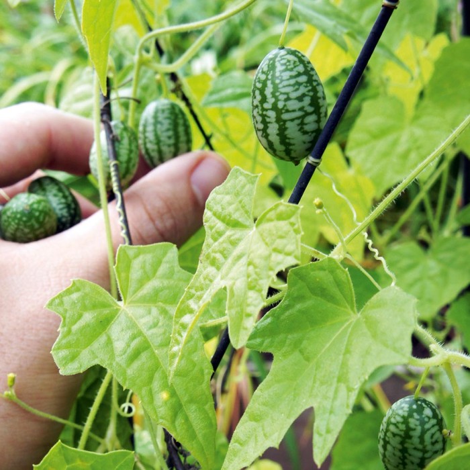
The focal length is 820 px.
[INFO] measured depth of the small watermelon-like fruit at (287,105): 0.244 m.
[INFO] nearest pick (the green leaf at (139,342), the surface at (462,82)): The green leaf at (139,342).
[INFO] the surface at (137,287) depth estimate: 0.271 m.
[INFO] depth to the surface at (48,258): 0.303 m.
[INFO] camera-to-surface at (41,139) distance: 0.372 m.
